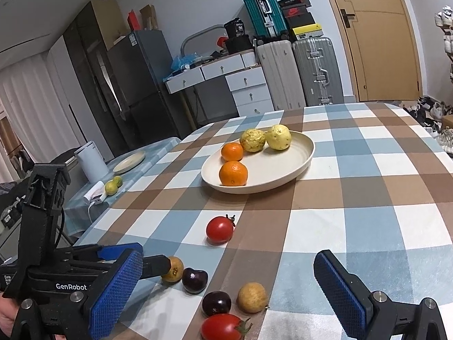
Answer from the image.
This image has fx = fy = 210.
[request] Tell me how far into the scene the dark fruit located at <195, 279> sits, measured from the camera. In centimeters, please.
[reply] 19 cm
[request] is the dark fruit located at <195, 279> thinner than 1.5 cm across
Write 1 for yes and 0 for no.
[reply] 0
